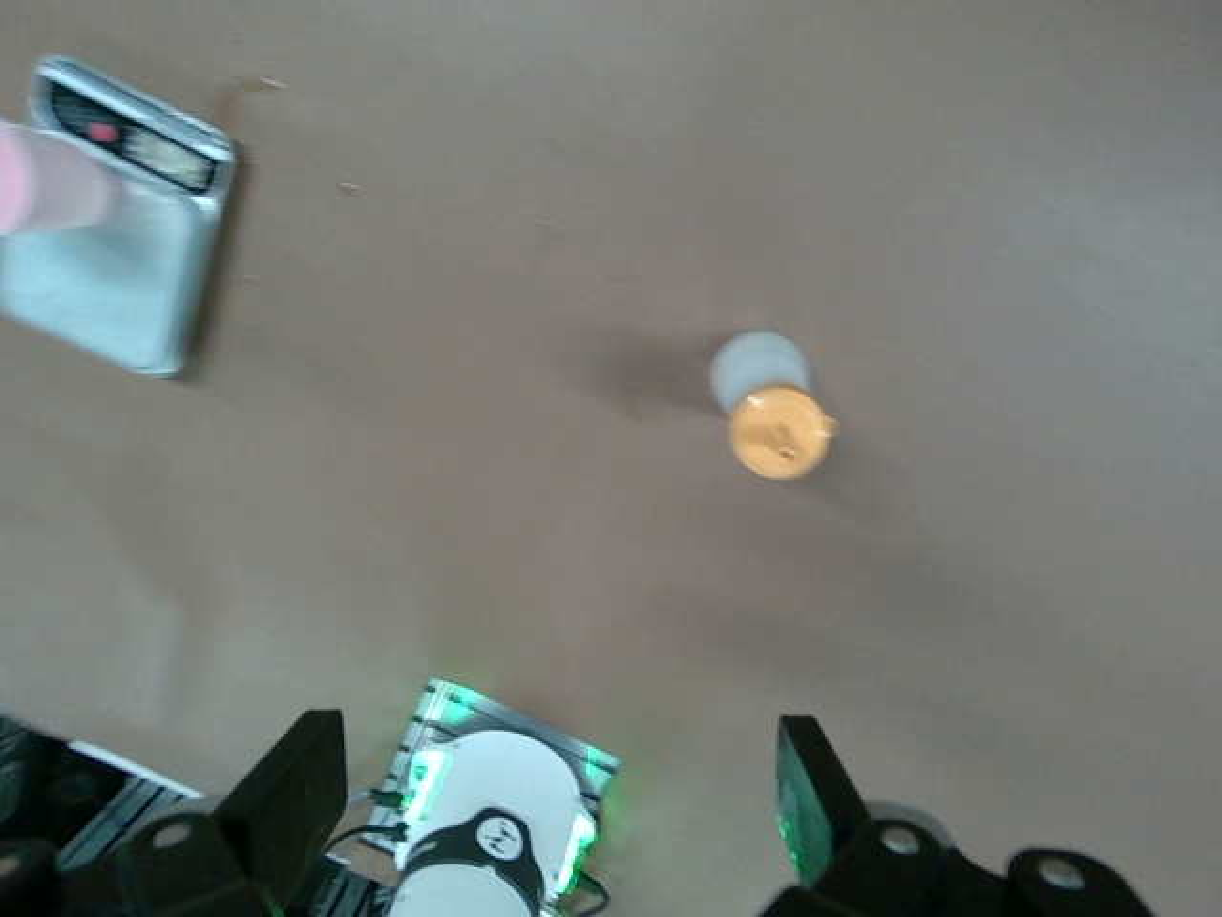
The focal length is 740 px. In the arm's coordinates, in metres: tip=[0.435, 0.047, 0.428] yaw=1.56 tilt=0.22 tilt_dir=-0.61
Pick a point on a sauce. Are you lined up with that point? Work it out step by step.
Sauce: at (774, 411)
Where the gripper would land: (664, 376)
Error right in the image ≈ 0.069 m
Error up in the image ≈ 0.010 m, after correcting for the viewing angle (in raw pixels, the point is below the landing spot)
Image right, in the arm's axes = (cos(yaw), sin(yaw)) = (cos(1.56), sin(1.56)) = (0.011, 1.000)
Image up, in the arm's axes = (-sin(yaw), cos(yaw)) = (-1.000, 0.011)
Move = error right × image right + error up × image up = 0.069 × (0.011, 1.000) + 0.010 × (-1.000, 0.011) = (-0.009, 0.069) m
New position = tip + move = (0.435, 0.047) + (-0.009, 0.069) = (0.426, 0.116) m
Length of the move = √((-0.009)² + 0.069²) = 0.070 m
Lined up (within 0.02 m)? 0.070 ≥ 0.02, so no
